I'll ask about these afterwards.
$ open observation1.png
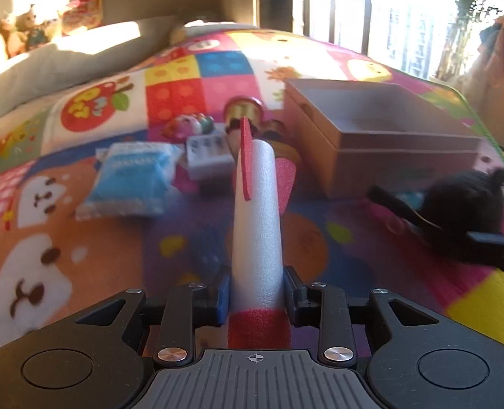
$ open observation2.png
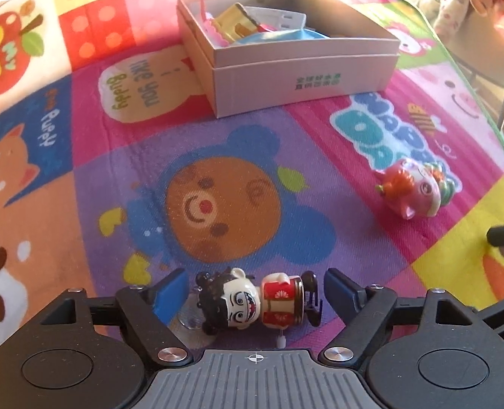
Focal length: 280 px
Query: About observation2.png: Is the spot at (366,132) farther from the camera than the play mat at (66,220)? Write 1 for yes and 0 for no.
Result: 1
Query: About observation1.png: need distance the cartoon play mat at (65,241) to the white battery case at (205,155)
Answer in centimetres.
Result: I'd say 17.2 centimeters.
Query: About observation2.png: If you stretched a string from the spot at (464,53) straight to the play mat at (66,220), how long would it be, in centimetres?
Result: Approximately 117.3 centimeters.
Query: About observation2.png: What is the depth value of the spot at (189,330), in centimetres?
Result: Somewhere near 14.9 centimeters.
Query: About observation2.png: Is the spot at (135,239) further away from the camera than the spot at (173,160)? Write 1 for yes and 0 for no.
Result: 0
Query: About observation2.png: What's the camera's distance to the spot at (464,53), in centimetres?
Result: It's 68.2 centimeters away.
